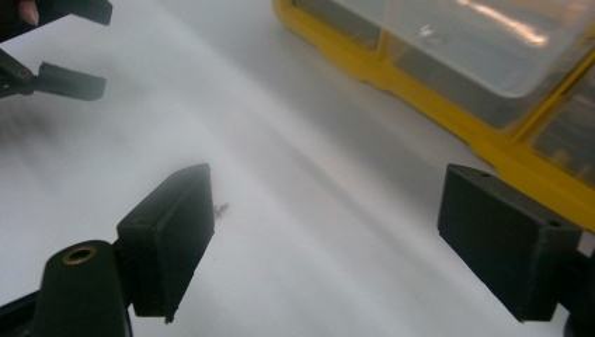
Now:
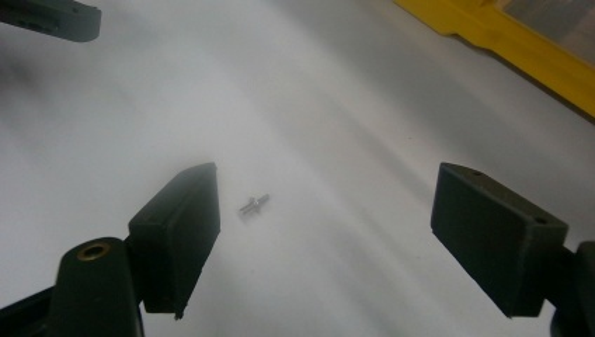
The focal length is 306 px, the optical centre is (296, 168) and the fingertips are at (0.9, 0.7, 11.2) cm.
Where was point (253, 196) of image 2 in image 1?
[216, 204]
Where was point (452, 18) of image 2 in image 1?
[361, 70]
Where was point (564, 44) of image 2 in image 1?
[429, 84]
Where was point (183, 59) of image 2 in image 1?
[166, 108]
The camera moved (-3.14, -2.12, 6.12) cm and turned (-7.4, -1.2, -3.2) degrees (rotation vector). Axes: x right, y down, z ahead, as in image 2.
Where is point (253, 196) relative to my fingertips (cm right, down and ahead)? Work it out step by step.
Match in image 1: (216, 204)
Lens distortion: small
With the camera's turn undone = (216, 204) rotated by (7.4, 1.2, 3.2) degrees = (222, 160)
Parallax in y = 160 - 196 = -36 px
Pixels from centre = 160 - 168 = -8 px
Depth = (focal length * move down - pixels from centre * move ahead) / parallax = (306 * (-2.12) - (-8) * 6.12) / (-36) = (-648.72 - (-48.96)) / (-36) = -599.76 / (-36) = 16.7 cm
Right of the camera = (x - centre x) * depth / focal length = (253 - 296) * 16.7 / 306 = -2.3 cm
Down from the camera = (y - centre y) * depth / focal length = (196 - 168) * 16.7 / 306 = 1.5 cm
From the fingertips = (right, down, depth) - fingertips = (-2.3, 1.5, 16.7) - (0.9, 0.7, 11.2) = (-3.2, 0.8, 5.5) cm
Would the fingertips close on that exact spot? no
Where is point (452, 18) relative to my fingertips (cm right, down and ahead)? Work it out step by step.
Match in image 1: (361, 70)
Lens distortion: small
With the camera's turn undone = (361, 70) rotated by (7.4, 1.2, 3.2) degrees = (378, 28)
Parallax in x = 378 - 452 = -74 px
Pixels from centre = 378 - 296 = 82 px
Depth = (focal length * move right - pixels from centre * move ahead) / parallax = (306 * (-3.14) - 82 * 6.12) / (-74) = (-960.84 - 501.84) / (-74) = -1462.68 / (-74) = 19.8 cm
Right of the camera = (x - centre x) * depth / focal length = (452 - 296) * 19.8 / 306 = 10.1 cm
Down from the camera = (y - centre y) * depth / focal length = (18 - 168) * 19.8 / 306 = -9.7 cm
From the fingertips = (right, down, depth) - fingertips = (10.1, -9.7, 19.8) - (0.9, 0.7, 11.2) = (9.2, -10.4, 8.6) cm
Would the fingertips close on that exact spot? no
